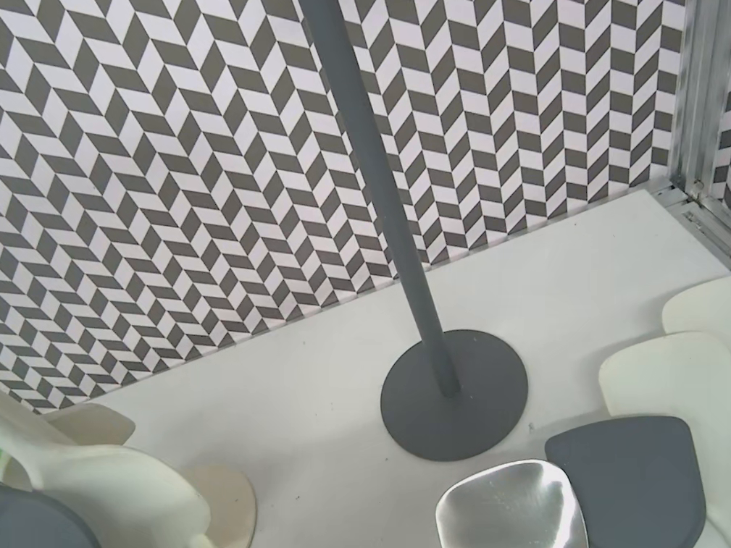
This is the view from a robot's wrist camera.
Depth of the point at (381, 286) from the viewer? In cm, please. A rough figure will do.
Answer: Its depth is about 61 centimetres.
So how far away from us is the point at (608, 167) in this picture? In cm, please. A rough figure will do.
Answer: Approximately 57 centimetres.
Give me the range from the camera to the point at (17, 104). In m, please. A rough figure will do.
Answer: About 0.42 metres from the camera.
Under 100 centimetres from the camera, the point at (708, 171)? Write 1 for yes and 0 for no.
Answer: 1
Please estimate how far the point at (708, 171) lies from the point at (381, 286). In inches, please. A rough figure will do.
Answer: ~14 inches
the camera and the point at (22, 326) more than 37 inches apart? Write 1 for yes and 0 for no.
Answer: 0
